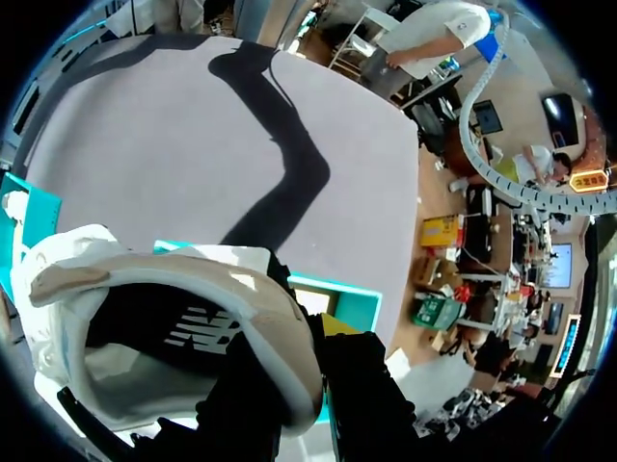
With the surface at (192,97) set to zero depth, the surface at (381,155) sits at nineteen centimetres.
The surface at (465,249) and the surface at (213,127) are two hundred thirty-three centimetres apart.
The surface at (461,218) sits one hundred thirty-one centimetres from the camera.
The surface at (213,127) lies at roughly thirty-eight centimetres from the camera.
Along the camera's viewing axis, the surface at (268,149) is forty-two centimetres out.
